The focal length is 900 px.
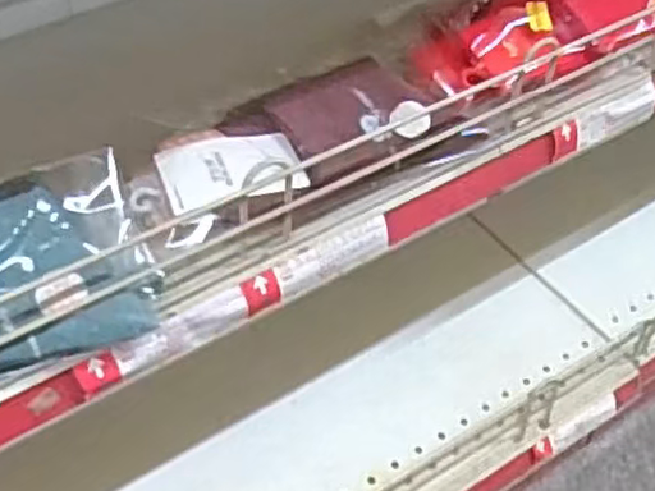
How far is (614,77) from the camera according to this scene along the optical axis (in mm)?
637

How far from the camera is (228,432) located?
74.1 centimetres

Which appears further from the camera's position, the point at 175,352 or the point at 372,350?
the point at 372,350

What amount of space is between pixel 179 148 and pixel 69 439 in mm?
347

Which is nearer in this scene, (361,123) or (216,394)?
(361,123)

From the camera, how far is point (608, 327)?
0.83 m

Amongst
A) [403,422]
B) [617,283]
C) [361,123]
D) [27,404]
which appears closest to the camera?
[27,404]

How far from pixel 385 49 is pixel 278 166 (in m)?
0.16

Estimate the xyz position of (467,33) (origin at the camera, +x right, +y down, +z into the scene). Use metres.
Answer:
(0.093, -0.141, 0.601)

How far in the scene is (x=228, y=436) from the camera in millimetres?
738

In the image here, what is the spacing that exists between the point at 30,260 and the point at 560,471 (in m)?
0.65

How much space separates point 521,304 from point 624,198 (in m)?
0.18

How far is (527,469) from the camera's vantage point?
762 mm

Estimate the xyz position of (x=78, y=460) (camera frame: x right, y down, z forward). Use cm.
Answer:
(-21.1, 18.3, 76.6)

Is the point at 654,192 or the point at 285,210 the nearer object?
the point at 285,210

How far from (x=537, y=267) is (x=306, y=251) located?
405 millimetres

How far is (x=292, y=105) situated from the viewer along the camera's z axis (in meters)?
0.56

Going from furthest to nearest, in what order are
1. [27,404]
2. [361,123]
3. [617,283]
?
1. [617,283]
2. [361,123]
3. [27,404]

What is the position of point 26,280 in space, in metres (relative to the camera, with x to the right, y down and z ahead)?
(-0.153, 0.018, 0.458)

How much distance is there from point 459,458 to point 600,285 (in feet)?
0.79

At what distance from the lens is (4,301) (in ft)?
1.48

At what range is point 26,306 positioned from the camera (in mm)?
456

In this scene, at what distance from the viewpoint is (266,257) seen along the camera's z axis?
524 mm
